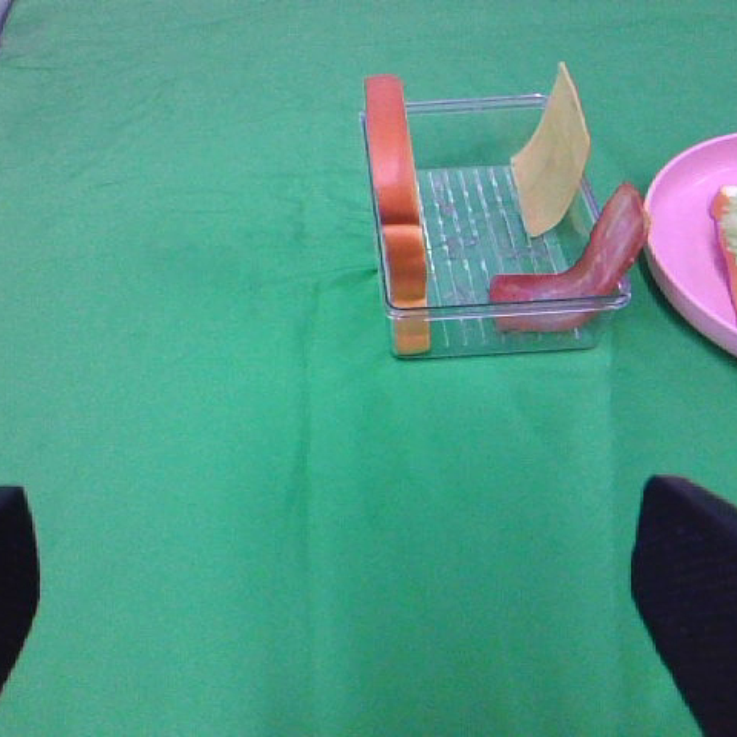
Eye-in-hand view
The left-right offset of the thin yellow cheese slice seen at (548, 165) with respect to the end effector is 14.6 centimetres right.
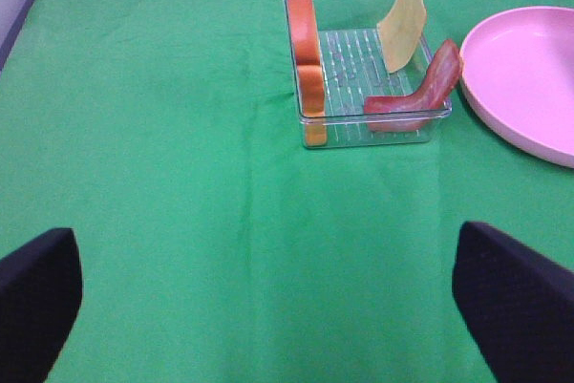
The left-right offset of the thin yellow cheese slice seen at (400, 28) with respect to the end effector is 14.6 centimetres right.
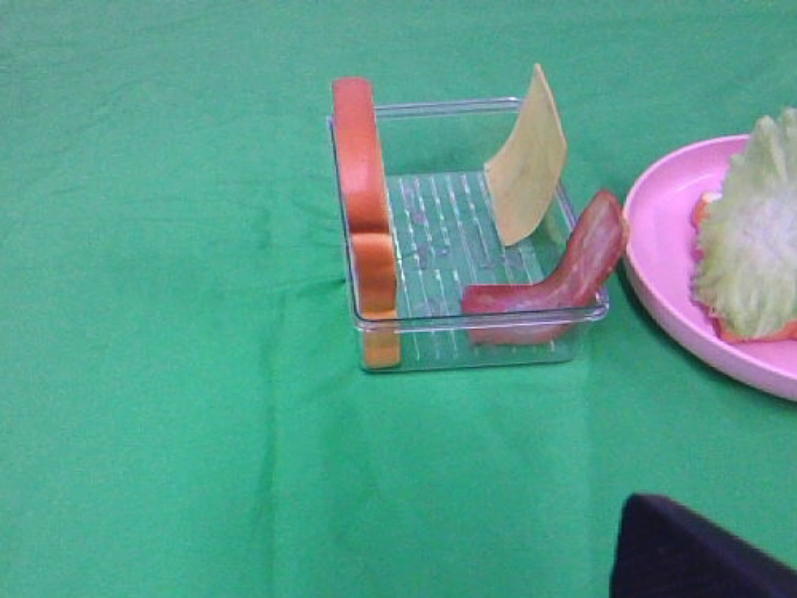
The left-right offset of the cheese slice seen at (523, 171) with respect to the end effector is 14.6 centimetres right.
